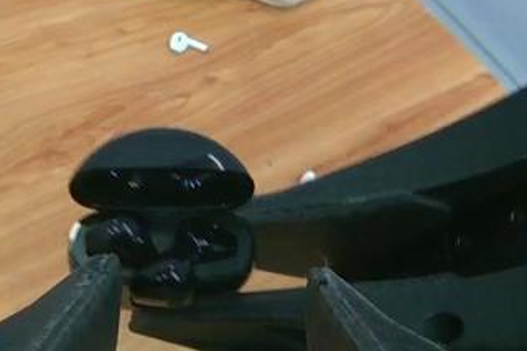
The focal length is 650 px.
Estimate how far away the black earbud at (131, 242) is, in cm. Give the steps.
Real size ≈ 1.8 cm
Edges: (88, 229), (155, 250)
Size in pixels = √((155 - 88)² + (250 - 229)²) = 70 px
Depth = focal length · real size / size in pixels = 650 · 1.8 / 70 = 16.7 cm
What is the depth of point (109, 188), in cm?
16.3
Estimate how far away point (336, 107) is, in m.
0.547
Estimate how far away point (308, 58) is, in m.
0.569
